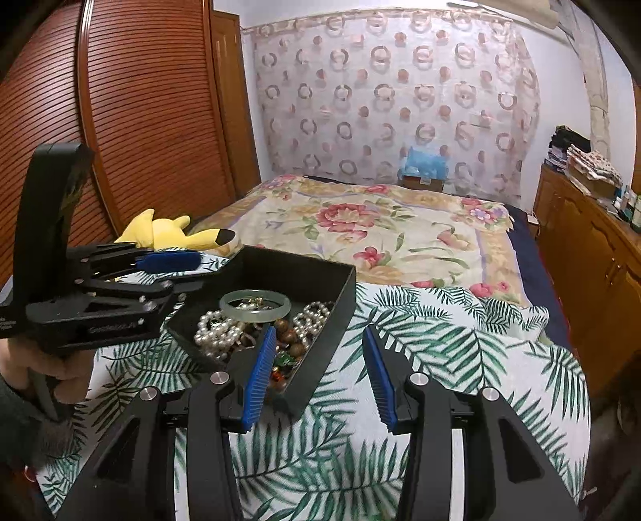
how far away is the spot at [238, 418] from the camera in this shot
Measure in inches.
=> 2.5
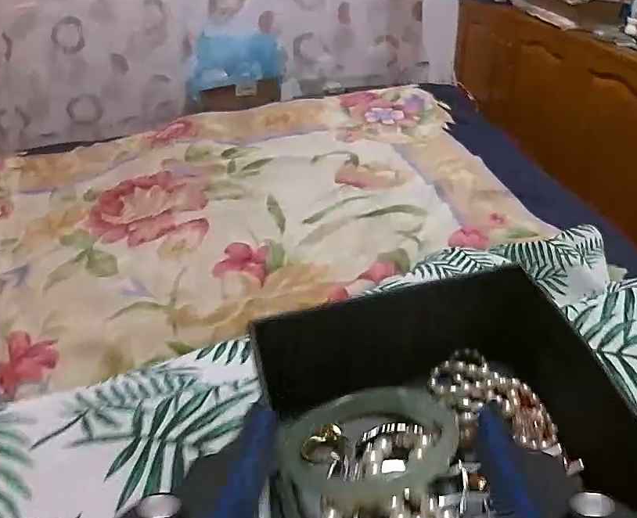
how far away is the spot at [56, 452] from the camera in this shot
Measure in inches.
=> 8.0
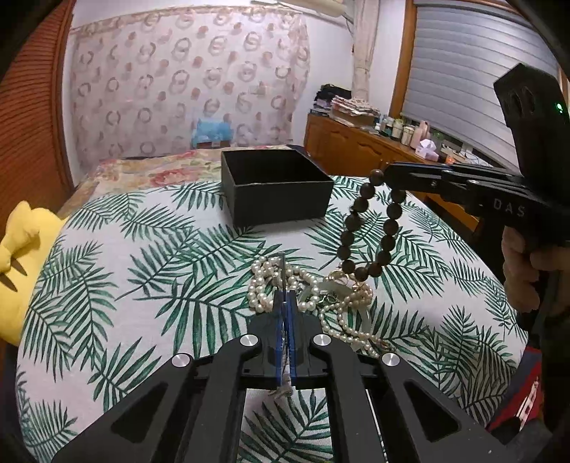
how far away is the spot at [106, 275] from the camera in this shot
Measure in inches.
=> 6.8
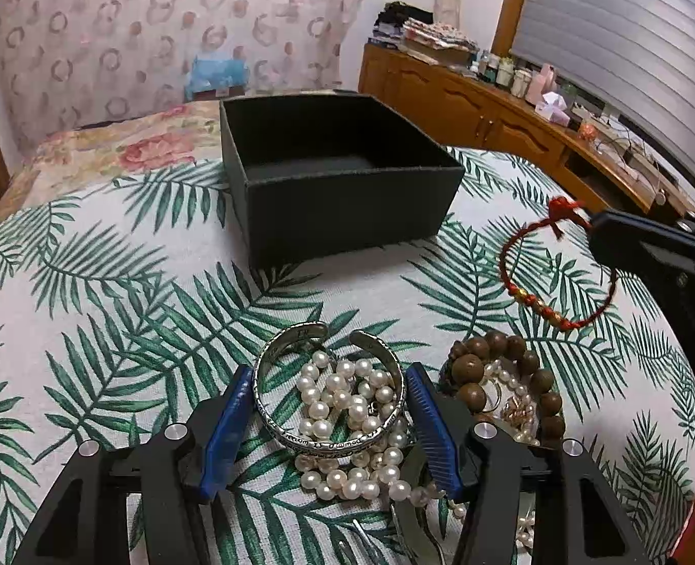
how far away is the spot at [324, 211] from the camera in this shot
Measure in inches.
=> 6.0
